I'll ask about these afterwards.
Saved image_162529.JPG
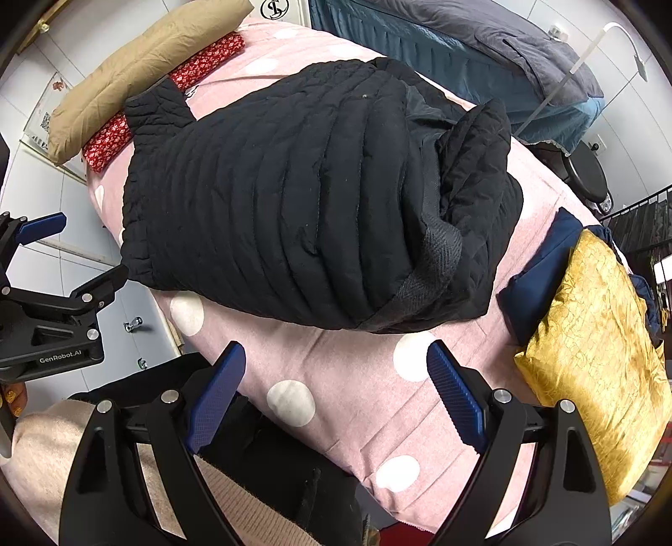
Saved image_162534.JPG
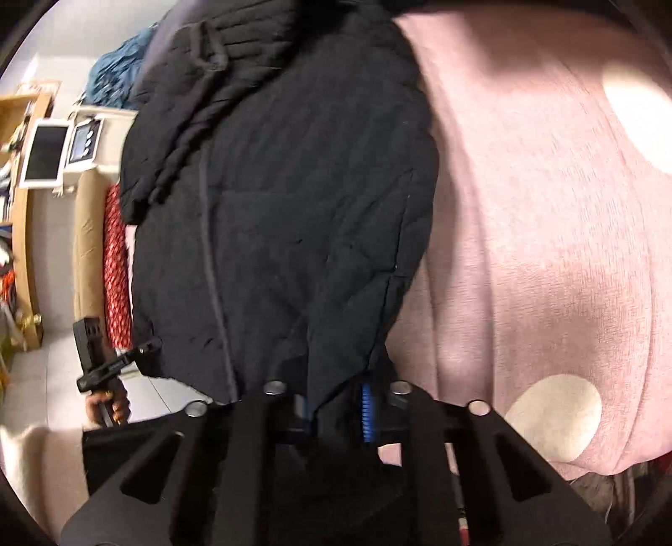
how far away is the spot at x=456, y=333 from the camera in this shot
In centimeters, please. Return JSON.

{"estimate_cm": 13.8}

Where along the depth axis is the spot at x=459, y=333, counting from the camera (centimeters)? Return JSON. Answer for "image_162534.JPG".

{"estimate_cm": 13.7}

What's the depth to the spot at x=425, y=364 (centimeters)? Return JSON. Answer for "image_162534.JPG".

{"estimate_cm": 14.9}

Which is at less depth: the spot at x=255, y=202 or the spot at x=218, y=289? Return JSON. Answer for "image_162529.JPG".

{"estimate": "spot at x=255, y=202"}

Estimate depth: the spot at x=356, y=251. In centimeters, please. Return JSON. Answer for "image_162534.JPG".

{"estimate_cm": 13.2}

